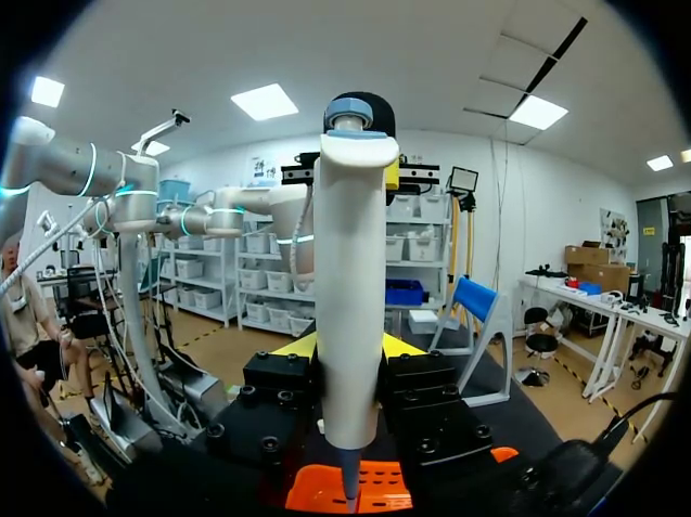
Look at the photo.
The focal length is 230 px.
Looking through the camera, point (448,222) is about 2.01 metres away.
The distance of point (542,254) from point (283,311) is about 3.47 metres.
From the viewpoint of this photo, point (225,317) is 2.57 metres away.
